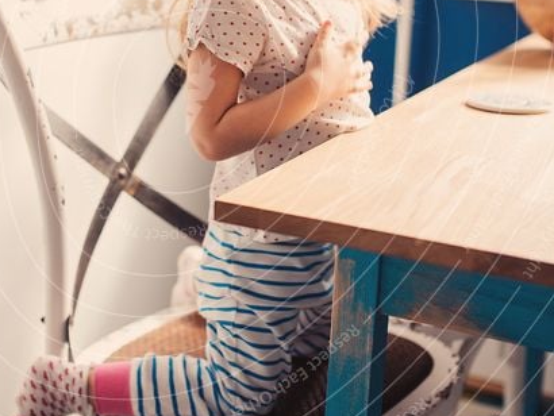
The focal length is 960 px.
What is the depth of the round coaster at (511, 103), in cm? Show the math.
Edges: (464, 101), (550, 106)
Actual span ≈ 6.5 cm
Apparent span = √((550 - 464)² + (106 - 101)²) = 86 px
Distance = focal length × actual span / apparent span = 960 × 6.5 / 86 = 72.6 cm
